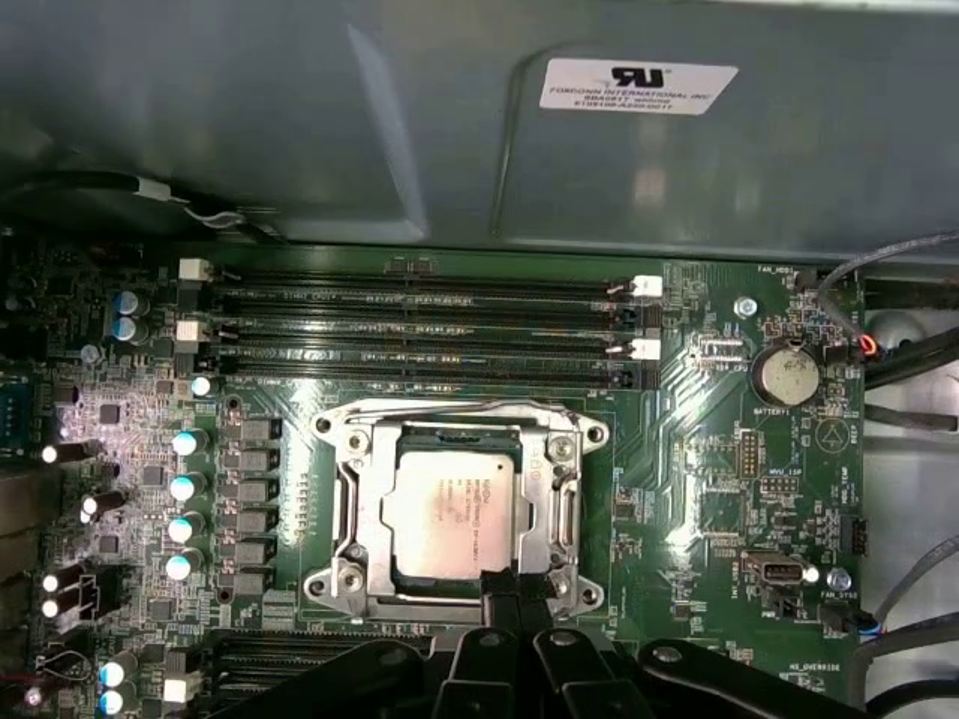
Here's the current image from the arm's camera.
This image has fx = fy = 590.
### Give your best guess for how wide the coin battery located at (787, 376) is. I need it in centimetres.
That'd be about 2.3 centimetres.

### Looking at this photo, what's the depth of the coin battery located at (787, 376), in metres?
The coin battery located at (787, 376) sits about 0.202 metres away.

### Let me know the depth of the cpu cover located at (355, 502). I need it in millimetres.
Close to 200 millimetres.

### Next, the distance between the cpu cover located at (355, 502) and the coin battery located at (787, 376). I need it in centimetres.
Close to 15.3 centimetres.

